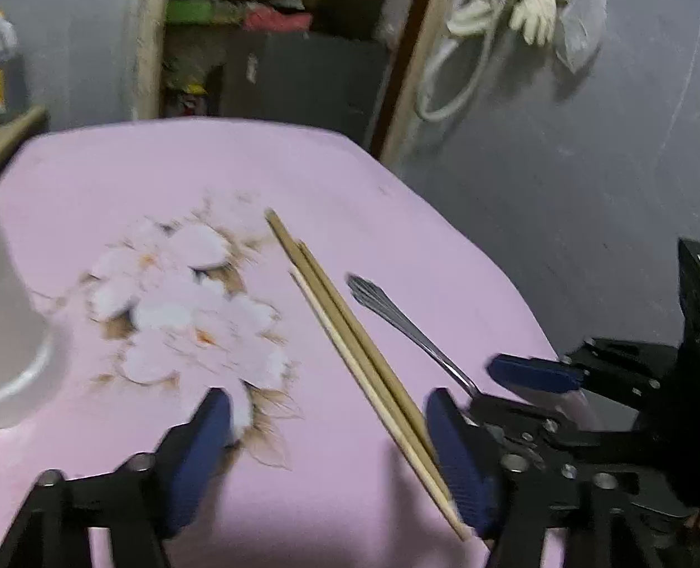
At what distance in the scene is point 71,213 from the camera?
0.207 meters

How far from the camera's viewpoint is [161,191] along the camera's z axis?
252mm

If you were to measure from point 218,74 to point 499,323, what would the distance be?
5.469 ft

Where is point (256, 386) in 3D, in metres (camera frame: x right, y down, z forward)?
(-0.045, 0.049, 0.156)

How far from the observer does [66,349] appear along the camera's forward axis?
0.434 ft

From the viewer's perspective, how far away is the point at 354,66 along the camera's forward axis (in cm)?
108.8

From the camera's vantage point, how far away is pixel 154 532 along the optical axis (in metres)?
0.046

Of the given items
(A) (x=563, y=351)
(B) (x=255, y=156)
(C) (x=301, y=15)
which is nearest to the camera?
(B) (x=255, y=156)

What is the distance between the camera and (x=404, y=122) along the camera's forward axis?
0.933m

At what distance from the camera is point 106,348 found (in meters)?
0.141

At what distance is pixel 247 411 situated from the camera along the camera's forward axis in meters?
0.143

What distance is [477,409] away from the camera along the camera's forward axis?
0.541 feet

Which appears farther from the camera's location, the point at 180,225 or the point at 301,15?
the point at 301,15

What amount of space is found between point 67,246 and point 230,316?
0.142 meters

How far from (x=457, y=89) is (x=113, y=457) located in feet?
3.526

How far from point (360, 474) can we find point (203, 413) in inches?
3.15

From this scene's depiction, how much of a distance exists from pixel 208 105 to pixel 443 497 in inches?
72.79

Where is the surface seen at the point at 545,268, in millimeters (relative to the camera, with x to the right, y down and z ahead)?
(482, -44, 746)

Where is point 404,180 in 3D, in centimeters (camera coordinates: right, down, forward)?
(17.7, -33.3, 106.1)

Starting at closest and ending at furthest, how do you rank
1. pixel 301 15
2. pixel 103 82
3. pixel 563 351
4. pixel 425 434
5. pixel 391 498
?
pixel 391 498
pixel 425 434
pixel 103 82
pixel 563 351
pixel 301 15

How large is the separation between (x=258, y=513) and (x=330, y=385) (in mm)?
75

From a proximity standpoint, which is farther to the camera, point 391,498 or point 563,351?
point 563,351

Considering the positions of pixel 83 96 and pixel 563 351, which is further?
pixel 563 351
